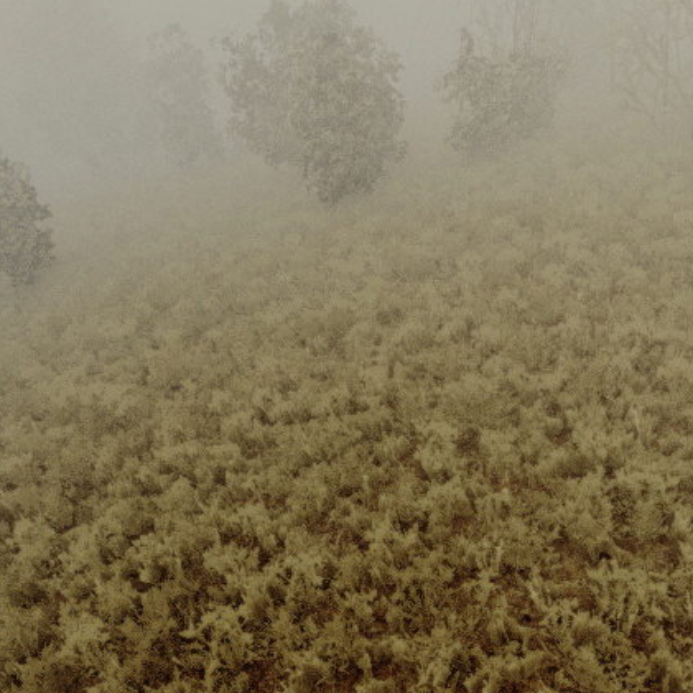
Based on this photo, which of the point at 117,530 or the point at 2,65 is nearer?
the point at 117,530

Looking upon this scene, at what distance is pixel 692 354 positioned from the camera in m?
6.95

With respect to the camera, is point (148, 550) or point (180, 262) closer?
point (148, 550)

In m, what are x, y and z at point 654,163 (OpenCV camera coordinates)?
(8.51, -5.01, 14.75)

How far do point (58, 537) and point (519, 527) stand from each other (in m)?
5.81

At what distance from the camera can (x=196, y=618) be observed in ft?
17.5

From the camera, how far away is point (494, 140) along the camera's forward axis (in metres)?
18.1

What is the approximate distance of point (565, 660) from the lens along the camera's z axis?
3.94 metres

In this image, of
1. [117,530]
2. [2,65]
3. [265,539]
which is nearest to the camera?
[265,539]

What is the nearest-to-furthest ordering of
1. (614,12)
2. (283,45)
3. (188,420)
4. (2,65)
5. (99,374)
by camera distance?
(188,420)
(99,374)
(283,45)
(614,12)
(2,65)

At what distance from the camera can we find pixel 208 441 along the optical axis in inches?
305

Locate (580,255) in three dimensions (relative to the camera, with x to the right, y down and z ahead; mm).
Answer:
(4416, -1691, 10002)

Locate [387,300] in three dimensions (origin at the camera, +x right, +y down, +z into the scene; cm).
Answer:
(83, -90, 1059)

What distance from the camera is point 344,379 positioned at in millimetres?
8063

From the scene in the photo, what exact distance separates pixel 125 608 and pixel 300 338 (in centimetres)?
545

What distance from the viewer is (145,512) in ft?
21.6

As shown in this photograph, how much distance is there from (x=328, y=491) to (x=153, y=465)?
2.88 meters

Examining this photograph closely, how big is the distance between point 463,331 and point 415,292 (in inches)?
79.4

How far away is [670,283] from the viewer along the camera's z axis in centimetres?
832

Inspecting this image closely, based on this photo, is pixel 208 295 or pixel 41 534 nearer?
pixel 41 534

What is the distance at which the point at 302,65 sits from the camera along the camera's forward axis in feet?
54.8

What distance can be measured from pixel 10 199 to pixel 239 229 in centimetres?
710
